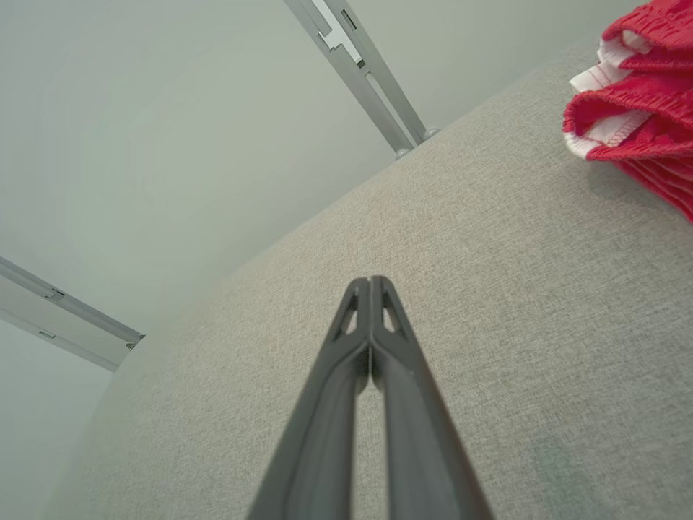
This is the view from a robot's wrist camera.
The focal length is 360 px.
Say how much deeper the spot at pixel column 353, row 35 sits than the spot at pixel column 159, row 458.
Around 27.4 centimeters.
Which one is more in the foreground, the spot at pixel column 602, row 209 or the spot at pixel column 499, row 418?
The spot at pixel column 499, row 418.
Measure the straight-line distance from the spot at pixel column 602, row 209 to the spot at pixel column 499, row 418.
Around 13.4 centimeters.
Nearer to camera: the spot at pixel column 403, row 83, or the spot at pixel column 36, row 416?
The spot at pixel column 403, row 83.
